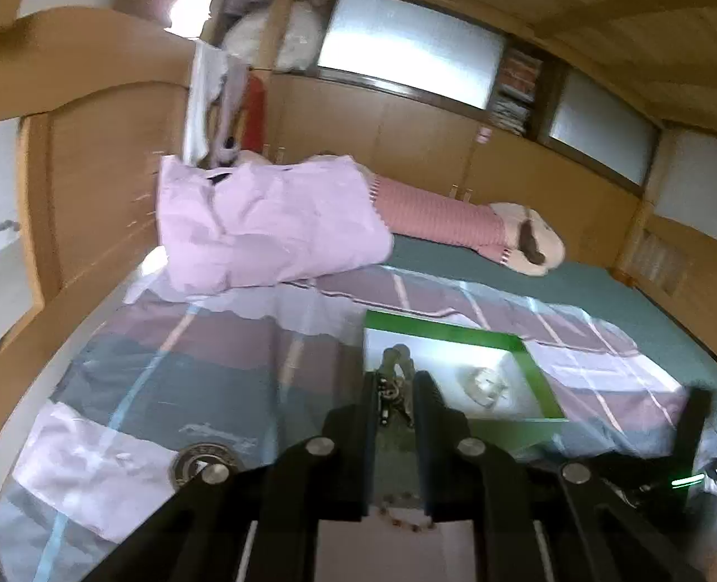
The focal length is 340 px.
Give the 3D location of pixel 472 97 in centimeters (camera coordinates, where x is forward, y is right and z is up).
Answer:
(119.4, 45.4, 80.9)

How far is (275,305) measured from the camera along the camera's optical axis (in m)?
0.592

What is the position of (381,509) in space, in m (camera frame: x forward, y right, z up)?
(0.300, 0.018, -0.225)

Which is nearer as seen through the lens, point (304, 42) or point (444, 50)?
point (304, 42)

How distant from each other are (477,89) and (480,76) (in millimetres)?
60

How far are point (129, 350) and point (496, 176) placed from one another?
1.377m

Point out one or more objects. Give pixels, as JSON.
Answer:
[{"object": "red-and-white bead bracelet", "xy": [398, 522]}]

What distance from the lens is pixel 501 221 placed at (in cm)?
114.2

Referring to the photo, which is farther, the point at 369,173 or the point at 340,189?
the point at 369,173

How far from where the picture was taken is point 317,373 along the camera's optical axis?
47.3cm

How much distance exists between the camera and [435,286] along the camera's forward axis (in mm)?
815

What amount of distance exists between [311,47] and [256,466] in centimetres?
130.7

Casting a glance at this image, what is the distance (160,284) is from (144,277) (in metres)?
0.042

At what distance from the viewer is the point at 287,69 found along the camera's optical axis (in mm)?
1061

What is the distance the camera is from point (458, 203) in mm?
1164

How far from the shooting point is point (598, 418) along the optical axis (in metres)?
0.442

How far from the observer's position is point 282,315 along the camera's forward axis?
1.876 ft

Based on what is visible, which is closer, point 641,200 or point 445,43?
point 445,43
